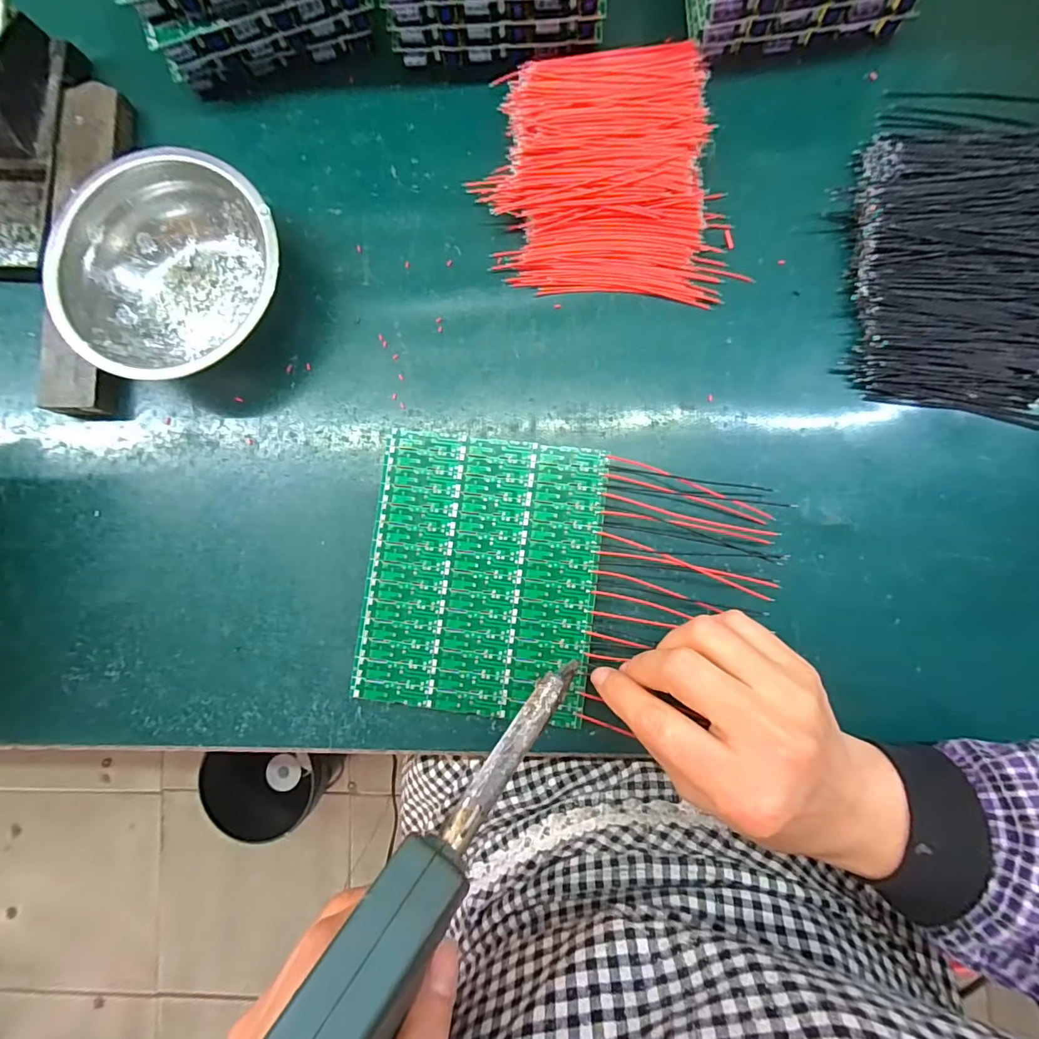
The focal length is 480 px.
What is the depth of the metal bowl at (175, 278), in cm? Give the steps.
Opposite edges: (41, 268), (280, 268)
Actual size: about 13.9 cm
Size in pixels = 280 - 41 = 239 px
Distance = focal length * actual size / size in pixels = 480 * 13.9 / 239 = 27.9 cm
